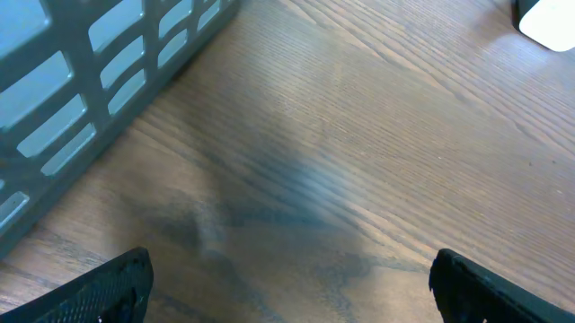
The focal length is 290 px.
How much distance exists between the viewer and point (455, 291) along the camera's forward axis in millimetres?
82

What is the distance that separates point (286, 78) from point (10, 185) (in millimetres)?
180

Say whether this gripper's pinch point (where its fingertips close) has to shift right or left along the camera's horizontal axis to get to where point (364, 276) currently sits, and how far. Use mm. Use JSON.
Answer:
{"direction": "right", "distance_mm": 50}

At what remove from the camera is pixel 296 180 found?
0.667 feet

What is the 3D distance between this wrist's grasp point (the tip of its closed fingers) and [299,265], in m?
0.092

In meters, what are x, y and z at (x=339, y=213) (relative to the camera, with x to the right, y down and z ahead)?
(0.035, 0.036, 0.204)

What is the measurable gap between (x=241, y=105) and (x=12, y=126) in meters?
0.134

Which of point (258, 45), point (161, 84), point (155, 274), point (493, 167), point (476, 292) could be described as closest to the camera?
point (476, 292)

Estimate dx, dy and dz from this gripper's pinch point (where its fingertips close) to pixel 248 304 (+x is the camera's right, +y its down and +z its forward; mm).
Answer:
(-22, 47, 69)

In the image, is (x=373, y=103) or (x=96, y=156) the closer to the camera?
(x=96, y=156)

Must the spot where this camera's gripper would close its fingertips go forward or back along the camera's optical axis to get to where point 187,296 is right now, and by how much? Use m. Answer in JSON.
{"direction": "forward", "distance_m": 0.062}

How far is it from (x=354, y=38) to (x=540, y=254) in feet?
0.829

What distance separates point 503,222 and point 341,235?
0.514 ft

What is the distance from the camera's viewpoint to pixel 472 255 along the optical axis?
22.5cm

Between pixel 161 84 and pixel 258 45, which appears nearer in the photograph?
pixel 161 84

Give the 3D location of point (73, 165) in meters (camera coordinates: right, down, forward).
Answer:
(-0.110, 0.002, 0.147)

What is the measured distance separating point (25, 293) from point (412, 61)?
341 mm

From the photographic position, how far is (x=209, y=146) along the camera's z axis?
19.3cm

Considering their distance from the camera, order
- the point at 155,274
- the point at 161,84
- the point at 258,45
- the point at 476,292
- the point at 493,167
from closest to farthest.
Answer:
the point at 476,292, the point at 155,274, the point at 161,84, the point at 258,45, the point at 493,167

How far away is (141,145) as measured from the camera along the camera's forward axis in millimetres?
180

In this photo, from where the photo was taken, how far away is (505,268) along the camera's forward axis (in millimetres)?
229

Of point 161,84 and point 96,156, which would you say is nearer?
point 96,156

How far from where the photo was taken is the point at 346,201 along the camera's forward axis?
20.9 cm

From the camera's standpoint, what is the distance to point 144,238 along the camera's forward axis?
16.1 cm

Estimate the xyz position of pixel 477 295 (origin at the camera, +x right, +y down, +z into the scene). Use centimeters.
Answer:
(4.8, 3.4, 7.3)

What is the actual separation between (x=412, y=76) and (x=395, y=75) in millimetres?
22

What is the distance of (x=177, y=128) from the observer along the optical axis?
191mm
